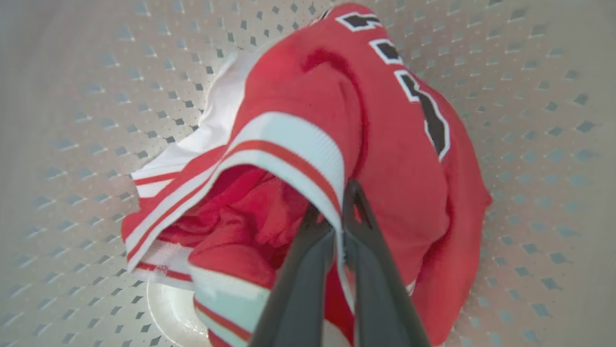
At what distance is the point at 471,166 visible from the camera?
0.147 m

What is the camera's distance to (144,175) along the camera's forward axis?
0.163 meters

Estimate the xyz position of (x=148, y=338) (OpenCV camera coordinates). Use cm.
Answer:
(-10.0, 10.3, 17.9)

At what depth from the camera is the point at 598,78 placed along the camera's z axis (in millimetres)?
110

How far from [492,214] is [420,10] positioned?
12.9 centimetres

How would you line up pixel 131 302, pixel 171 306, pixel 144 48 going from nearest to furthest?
1. pixel 144 48
2. pixel 131 302
3. pixel 171 306

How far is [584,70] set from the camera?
113 millimetres

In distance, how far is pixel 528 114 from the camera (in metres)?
0.148

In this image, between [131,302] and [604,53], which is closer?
[604,53]

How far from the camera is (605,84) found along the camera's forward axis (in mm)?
108

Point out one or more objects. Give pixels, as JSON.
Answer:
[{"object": "jersey", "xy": [388, 147]}]

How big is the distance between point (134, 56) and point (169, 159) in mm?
63

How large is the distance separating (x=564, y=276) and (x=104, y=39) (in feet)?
0.712

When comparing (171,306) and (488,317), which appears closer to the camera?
(488,317)

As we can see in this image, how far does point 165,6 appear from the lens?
11.9 centimetres

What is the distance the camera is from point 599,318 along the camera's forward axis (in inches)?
3.84

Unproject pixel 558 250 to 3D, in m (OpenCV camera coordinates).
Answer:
(0.121, 0.037, 0.123)
